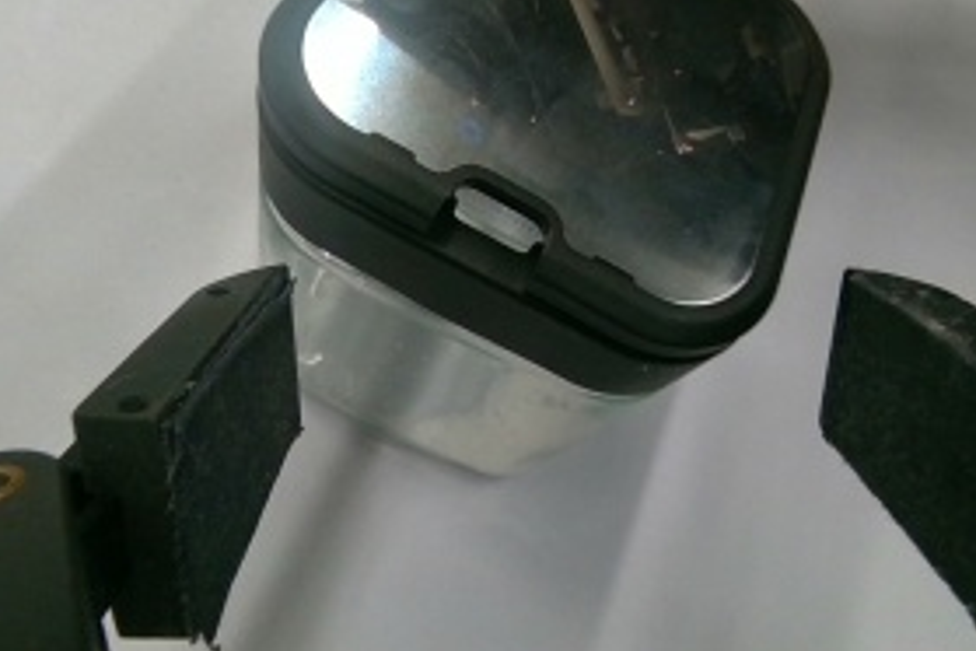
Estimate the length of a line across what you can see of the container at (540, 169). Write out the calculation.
Actual size ~ 7.6 cm
Opposite edges: (260, 180), (802, 180)
Size in the image = 802 - 260 = 542 px
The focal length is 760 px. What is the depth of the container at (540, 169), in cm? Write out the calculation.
Distance = focal length * actual size / size in the image = 760 * 7.6 / 542 = 10.7 cm
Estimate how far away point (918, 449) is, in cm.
8.4
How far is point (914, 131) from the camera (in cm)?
25.7
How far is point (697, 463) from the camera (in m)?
0.185
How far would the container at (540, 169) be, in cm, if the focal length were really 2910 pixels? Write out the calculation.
Distance = focal length * actual size / size in the image = 2910 * 7.6 / 542 = 40.8 cm
